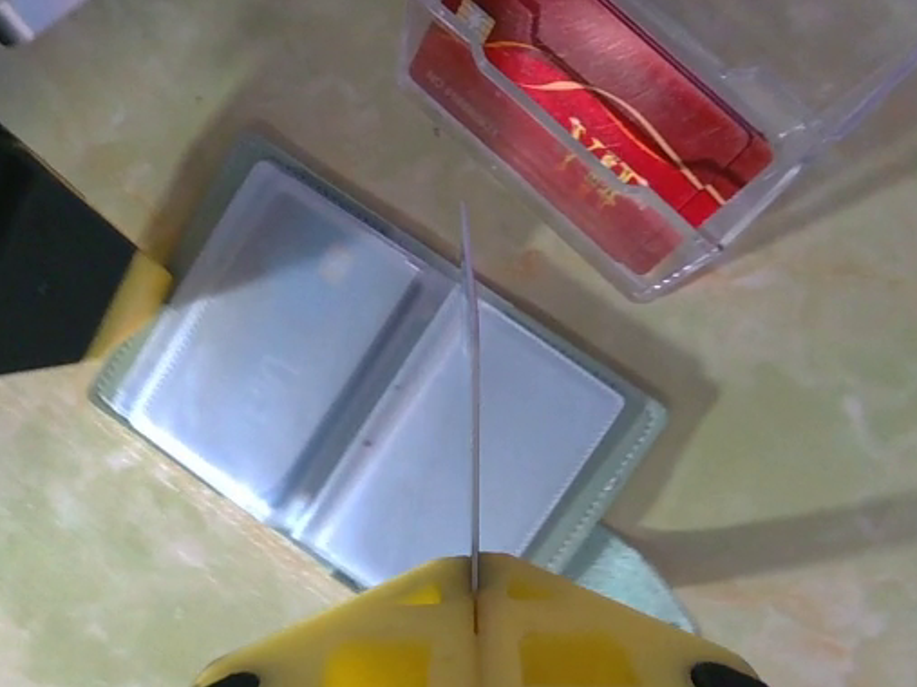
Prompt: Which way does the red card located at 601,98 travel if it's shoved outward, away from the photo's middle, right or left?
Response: right

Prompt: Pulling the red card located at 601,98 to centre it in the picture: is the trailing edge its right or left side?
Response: right

